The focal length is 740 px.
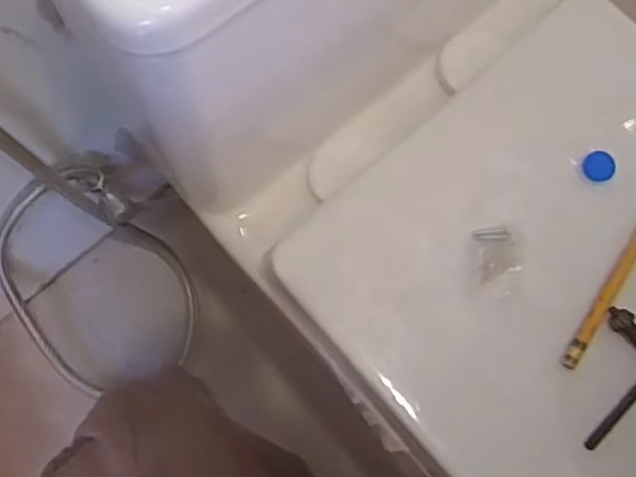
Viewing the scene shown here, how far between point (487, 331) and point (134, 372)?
22.11 inches

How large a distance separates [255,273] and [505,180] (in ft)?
0.635

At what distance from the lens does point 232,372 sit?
3.055 ft

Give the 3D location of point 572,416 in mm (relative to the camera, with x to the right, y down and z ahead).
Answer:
(165, 114, 496)

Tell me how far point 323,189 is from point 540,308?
175mm

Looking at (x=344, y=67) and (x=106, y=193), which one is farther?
(x=106, y=193)

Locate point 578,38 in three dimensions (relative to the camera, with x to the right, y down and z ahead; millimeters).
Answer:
(198, -153, 557)

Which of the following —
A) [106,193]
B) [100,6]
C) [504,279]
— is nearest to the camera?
[100,6]

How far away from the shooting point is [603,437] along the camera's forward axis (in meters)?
0.491

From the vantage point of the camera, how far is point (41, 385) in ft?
2.846

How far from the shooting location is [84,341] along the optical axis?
93.2 centimetres

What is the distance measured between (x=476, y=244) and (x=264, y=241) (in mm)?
154

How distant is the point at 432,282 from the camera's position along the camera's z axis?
50.8 cm

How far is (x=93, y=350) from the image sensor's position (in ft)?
3.061

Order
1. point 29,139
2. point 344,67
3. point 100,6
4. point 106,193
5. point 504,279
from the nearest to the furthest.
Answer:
point 100,6 → point 504,279 → point 344,67 → point 29,139 → point 106,193

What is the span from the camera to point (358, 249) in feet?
1.673

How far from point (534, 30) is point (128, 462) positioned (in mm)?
462

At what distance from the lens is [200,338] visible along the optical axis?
3.050 ft

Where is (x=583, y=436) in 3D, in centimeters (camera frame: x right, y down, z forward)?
(17.0, 12.6, 49.2)

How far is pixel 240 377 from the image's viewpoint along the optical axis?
0.930 metres

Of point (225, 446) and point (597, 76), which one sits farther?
point (225, 446)

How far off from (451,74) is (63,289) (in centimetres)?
58.1

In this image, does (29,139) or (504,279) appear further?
(29,139)
